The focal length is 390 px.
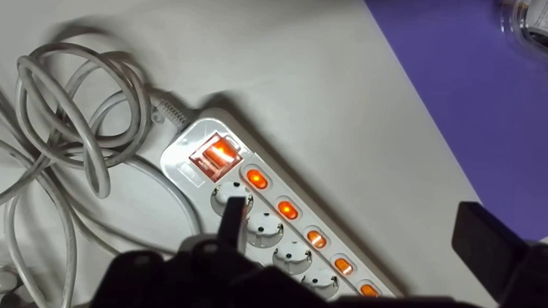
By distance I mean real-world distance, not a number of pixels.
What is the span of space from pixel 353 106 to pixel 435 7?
10.5 cm

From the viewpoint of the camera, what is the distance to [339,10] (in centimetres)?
33.3

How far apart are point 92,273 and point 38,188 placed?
0.355 ft

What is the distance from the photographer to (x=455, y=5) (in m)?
0.33

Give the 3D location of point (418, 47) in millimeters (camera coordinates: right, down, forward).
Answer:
(126, -93, 341)

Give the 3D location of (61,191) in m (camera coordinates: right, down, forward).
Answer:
(-0.212, 0.038, 0.389)

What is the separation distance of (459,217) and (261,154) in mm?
210

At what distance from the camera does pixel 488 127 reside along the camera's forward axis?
364 mm

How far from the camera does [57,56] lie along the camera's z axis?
0.35 metres

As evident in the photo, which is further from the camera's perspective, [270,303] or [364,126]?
[364,126]

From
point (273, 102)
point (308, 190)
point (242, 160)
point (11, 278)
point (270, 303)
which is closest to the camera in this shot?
point (270, 303)

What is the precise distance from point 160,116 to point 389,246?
268mm

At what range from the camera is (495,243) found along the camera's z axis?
12.9 cm

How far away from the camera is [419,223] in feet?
1.31

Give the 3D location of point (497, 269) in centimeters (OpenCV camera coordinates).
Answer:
(7.5, 3.9, 12.8)

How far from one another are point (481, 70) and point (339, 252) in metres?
0.21

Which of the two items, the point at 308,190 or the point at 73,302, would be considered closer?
the point at 308,190

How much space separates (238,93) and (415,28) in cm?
16.4

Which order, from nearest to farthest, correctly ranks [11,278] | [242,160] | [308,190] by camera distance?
1. [242,160]
2. [308,190]
3. [11,278]

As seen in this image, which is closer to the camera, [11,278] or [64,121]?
[64,121]

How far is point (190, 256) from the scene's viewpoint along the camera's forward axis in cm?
11.2

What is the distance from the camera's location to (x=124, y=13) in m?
0.34

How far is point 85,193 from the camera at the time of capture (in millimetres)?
392
